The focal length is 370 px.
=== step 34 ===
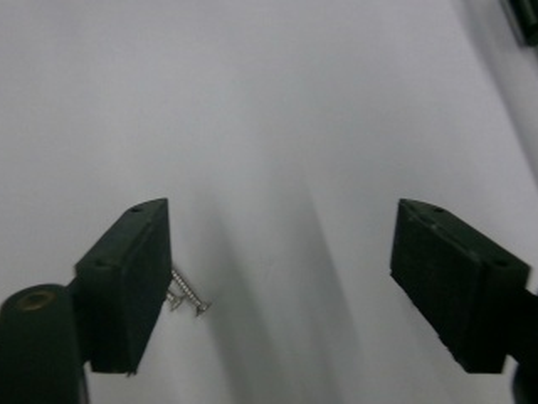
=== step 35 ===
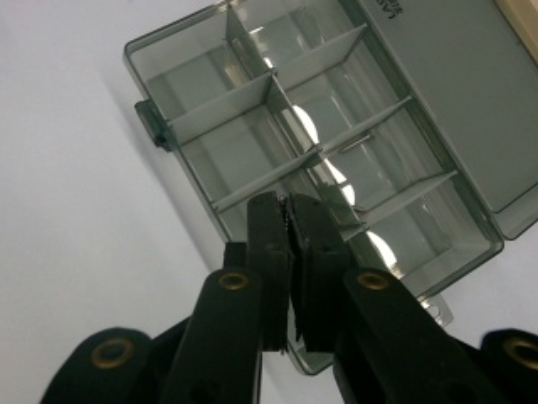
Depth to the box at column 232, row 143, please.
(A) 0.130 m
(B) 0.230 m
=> B
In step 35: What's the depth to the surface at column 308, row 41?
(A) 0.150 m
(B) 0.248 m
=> B
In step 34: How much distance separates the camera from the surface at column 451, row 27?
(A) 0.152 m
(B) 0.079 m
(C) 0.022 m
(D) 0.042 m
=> A
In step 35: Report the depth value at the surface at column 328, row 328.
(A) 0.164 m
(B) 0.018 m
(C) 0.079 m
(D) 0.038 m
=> C
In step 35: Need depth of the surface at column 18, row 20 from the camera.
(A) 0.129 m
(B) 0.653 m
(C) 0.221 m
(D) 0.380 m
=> C
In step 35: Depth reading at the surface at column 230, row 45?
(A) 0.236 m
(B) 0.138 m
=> A
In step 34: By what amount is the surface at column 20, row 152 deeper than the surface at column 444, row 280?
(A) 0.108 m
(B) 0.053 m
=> B
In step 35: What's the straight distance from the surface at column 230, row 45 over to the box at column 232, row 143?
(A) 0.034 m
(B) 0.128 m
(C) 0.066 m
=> C
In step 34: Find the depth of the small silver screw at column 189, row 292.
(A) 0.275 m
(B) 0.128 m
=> B
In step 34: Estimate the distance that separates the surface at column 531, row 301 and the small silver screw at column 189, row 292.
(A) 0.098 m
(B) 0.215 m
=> A
